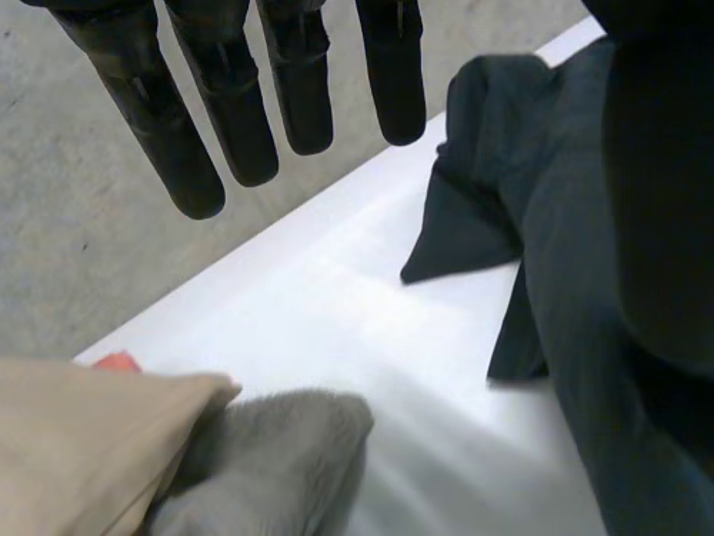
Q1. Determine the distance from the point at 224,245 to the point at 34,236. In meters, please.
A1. 0.209 m.

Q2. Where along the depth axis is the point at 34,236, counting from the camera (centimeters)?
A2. 64.8 cm.

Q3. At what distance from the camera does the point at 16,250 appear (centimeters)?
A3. 64.3 cm.

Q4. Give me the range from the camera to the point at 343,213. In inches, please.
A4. 24.9 in.

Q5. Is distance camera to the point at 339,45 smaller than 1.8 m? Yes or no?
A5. Yes.

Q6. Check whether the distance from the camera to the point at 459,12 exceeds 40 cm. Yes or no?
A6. Yes.

